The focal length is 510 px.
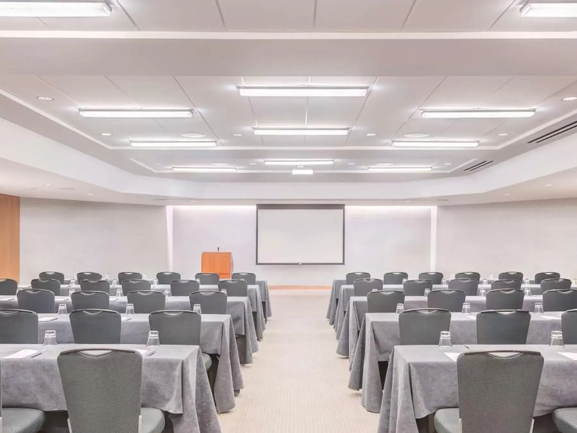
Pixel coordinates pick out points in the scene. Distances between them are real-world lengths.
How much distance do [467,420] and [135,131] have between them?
7.38 m

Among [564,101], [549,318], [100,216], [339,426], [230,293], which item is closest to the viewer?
[339,426]

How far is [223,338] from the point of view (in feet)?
16.4

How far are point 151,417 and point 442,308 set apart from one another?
117 inches

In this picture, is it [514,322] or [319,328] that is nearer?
[514,322]

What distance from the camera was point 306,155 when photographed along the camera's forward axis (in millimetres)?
10646

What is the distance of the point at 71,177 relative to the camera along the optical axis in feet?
33.2

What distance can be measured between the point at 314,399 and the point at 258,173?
878 cm

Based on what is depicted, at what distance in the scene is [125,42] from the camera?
4.54m

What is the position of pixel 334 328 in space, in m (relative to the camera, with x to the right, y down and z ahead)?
(0.84, 2.07, 9.20)

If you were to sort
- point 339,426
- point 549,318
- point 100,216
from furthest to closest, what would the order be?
1. point 100,216
2. point 549,318
3. point 339,426

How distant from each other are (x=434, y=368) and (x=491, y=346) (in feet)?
3.43

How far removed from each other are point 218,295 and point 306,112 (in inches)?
114

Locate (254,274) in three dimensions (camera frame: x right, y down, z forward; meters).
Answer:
(-0.68, 1.17, 10.08)

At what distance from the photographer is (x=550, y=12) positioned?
3974mm

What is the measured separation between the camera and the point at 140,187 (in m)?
13.5

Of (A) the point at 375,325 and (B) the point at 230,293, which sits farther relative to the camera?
(B) the point at 230,293

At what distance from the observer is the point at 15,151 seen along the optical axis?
26.8 feet

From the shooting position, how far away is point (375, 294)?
6.18m

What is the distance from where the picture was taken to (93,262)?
51.7 ft

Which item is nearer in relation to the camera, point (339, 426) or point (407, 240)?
point (339, 426)

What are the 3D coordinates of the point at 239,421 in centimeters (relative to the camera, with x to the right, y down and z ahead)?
(-44, 185, 450)

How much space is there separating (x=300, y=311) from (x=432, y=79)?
24.0ft
